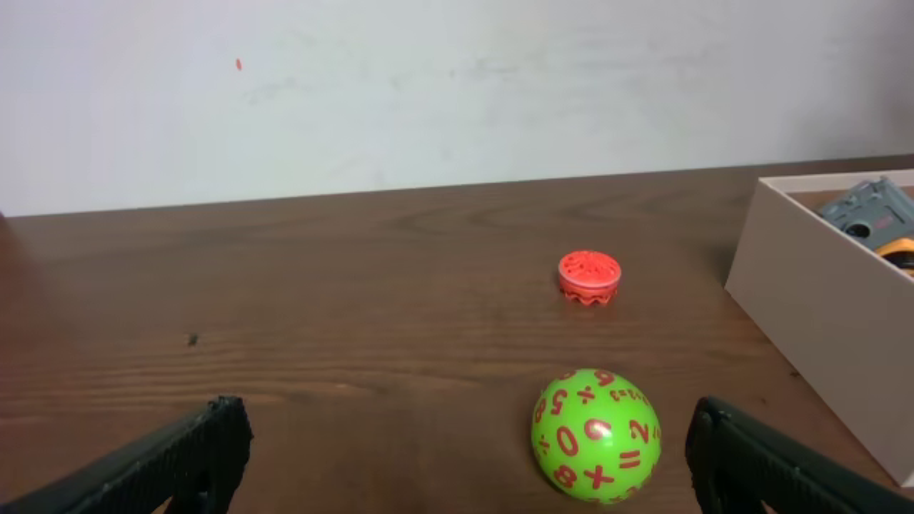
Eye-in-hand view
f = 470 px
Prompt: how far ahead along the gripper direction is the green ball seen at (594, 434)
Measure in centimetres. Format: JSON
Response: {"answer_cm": 9}

